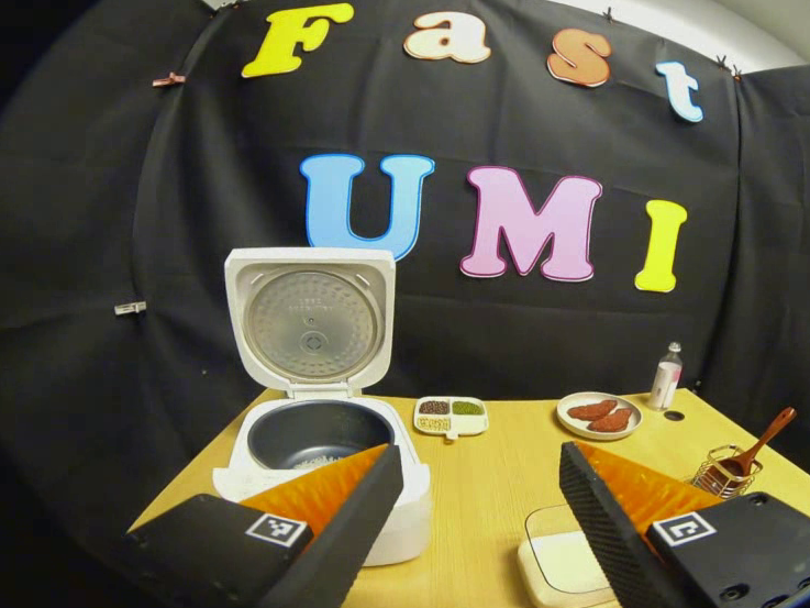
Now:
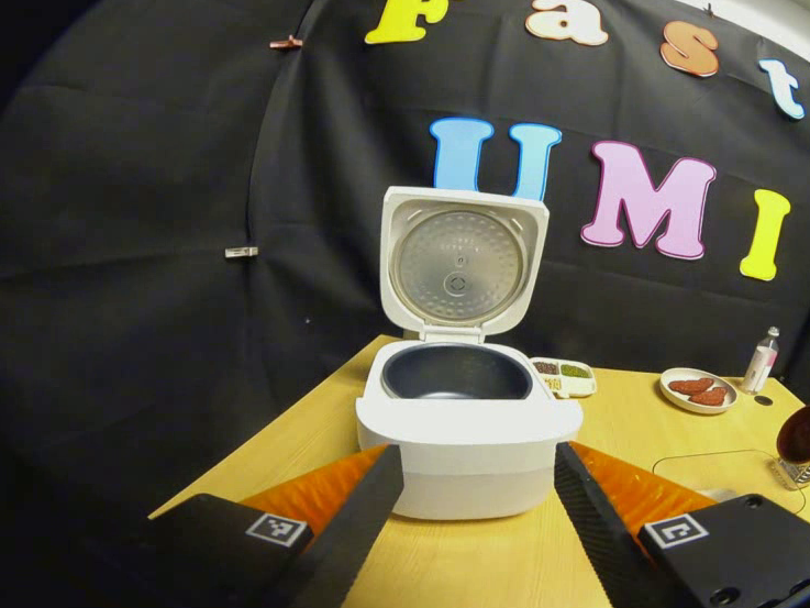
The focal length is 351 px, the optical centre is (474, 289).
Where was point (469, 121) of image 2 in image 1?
[340, 157]
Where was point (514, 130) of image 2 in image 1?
[386, 163]
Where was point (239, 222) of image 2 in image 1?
[125, 277]
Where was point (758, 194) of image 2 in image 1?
[651, 205]
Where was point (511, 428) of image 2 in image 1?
hidden
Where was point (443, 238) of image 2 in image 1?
[290, 299]
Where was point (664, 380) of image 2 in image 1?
[562, 408]
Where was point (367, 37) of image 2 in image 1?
[244, 71]
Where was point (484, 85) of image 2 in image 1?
[356, 116]
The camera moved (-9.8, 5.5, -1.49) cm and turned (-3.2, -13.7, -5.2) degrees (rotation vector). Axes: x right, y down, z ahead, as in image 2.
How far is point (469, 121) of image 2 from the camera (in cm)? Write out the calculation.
Match in image 1: (340, 157)
Lens distortion: too large to triangulate
Depth by eye ≈ 81.2 cm
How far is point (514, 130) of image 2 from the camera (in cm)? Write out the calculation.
Match in image 1: (386, 163)
Lens distortion: too large to triangulate
Depth by eye ≈ 80.7 cm
